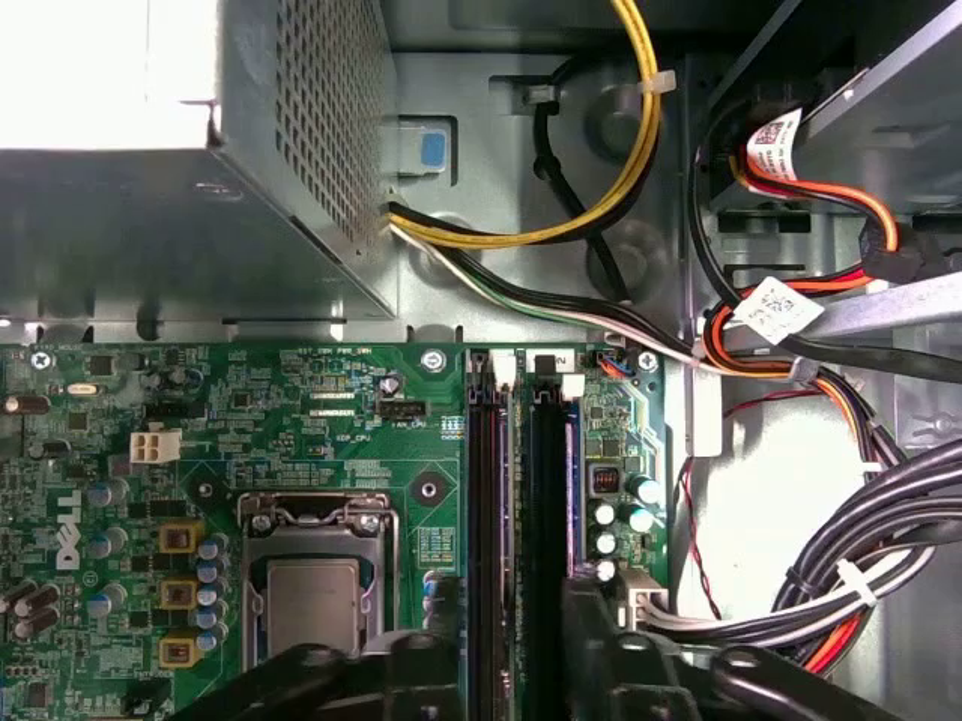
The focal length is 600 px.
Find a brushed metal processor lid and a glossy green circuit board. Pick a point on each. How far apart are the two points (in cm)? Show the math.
Brushed metal processor lid: at (317, 603), depth ~ 19.3 cm
Glossy green circuit board: at (122, 436), depth ~ 20.0 cm
Gap across the image ~ 8.7 cm
Depth gap = 20.0 - 19.3 = 0.7 cm
Distance = sqrt(gap across the image**2 + depth gap**2) = sqrt(8.7**2 + 0.7**2) = 8.7 cm
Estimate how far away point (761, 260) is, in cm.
21.0
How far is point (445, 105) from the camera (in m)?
0.217
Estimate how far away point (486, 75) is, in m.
0.218
